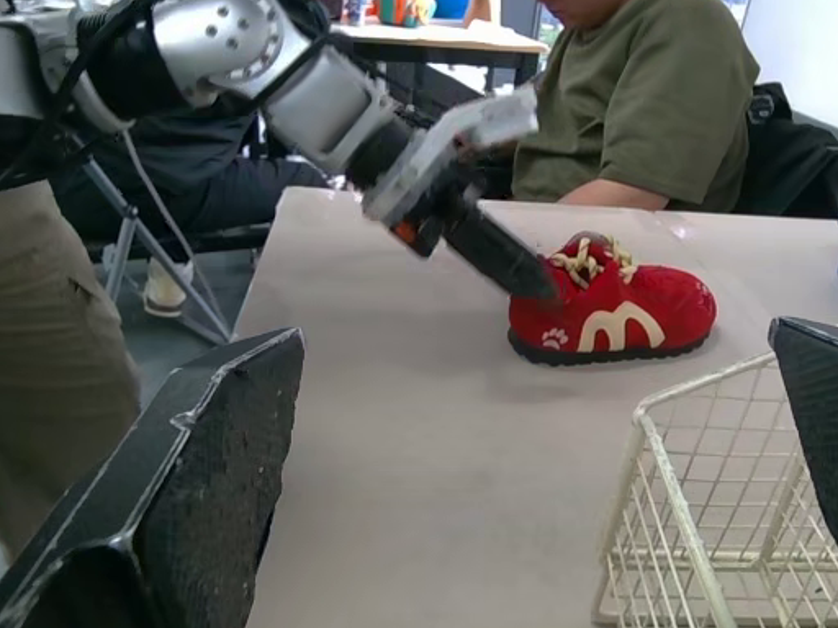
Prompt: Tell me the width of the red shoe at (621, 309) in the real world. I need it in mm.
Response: Approx. 78 mm

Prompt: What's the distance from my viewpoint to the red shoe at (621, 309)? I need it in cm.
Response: Approx. 39.7 cm

